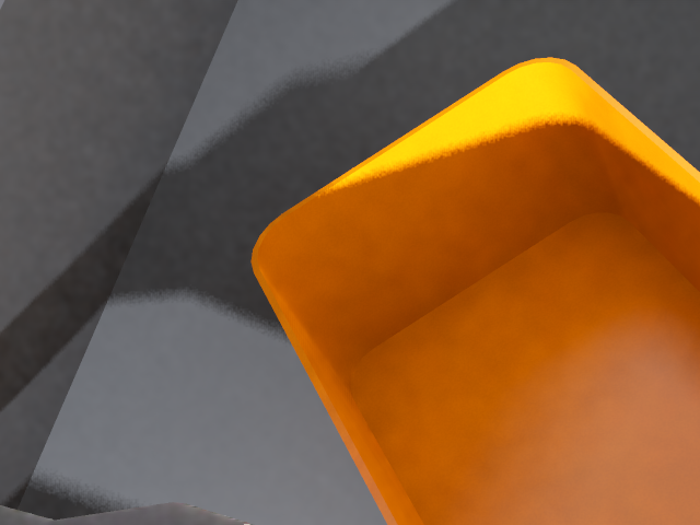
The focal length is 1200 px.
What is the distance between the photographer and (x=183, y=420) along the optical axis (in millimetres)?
475

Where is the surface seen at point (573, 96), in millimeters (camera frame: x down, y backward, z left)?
(-58, -426, -79)

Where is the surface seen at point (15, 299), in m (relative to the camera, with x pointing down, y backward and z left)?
(0.013, -0.416, 0.116)

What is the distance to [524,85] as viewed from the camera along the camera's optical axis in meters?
0.429

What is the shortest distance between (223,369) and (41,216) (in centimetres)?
10.5

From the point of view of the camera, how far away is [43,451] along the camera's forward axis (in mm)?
474

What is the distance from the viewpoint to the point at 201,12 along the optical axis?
51.1cm

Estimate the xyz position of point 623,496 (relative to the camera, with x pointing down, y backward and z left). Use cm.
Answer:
(7.5, -38.9, -8.8)

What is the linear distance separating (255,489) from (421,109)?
178mm

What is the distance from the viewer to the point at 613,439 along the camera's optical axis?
1.327ft

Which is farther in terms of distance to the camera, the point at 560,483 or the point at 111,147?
the point at 111,147

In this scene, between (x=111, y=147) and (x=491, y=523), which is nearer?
(x=491, y=523)

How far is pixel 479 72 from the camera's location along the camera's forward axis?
527 millimetres

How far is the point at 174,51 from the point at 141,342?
0.120 metres

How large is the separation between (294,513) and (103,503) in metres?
0.075

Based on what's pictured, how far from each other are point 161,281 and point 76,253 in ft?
0.174

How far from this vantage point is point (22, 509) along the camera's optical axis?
0.466 m

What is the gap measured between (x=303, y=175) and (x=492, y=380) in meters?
0.129

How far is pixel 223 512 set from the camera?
0.460 m

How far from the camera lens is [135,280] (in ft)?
1.641
